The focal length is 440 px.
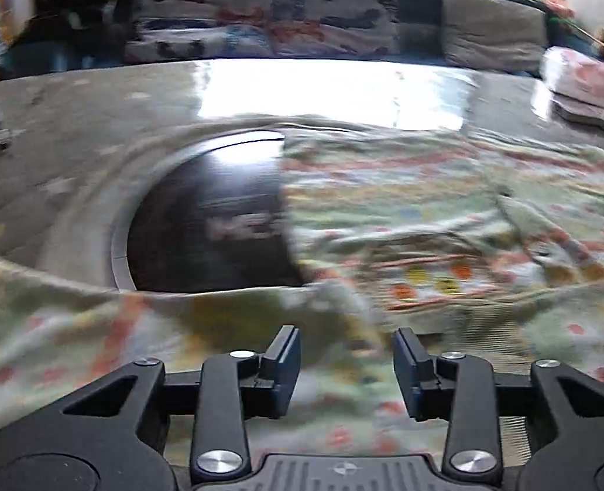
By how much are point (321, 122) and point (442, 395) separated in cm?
32.7

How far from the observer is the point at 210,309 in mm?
205

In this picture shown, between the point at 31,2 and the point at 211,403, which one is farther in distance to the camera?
the point at 31,2

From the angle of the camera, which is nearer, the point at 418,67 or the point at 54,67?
the point at 418,67

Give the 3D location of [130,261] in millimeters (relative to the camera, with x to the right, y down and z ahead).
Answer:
(-99, 10, 239)

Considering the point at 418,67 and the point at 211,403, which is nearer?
the point at 211,403

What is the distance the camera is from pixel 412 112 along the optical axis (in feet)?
1.39

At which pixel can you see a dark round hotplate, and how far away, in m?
(210, 224), 0.269 m

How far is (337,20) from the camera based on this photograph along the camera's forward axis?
168.1 centimetres

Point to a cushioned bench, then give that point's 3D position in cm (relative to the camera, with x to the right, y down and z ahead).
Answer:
(286,13), at (-8.4, -96.9, 164.8)

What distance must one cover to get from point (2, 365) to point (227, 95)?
1.122 ft

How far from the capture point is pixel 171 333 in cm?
19.8

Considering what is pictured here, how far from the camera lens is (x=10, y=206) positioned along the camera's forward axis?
265 mm

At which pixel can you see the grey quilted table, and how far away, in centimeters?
[52,136], 34.6 centimeters

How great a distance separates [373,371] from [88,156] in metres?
0.28

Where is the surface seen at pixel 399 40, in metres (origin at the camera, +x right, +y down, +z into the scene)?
(0.428, -0.935, 1.790)

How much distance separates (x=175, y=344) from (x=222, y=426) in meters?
0.13

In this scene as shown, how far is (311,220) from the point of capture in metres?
0.27

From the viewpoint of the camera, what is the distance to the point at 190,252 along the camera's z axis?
0.817 ft

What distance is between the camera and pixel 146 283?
228mm
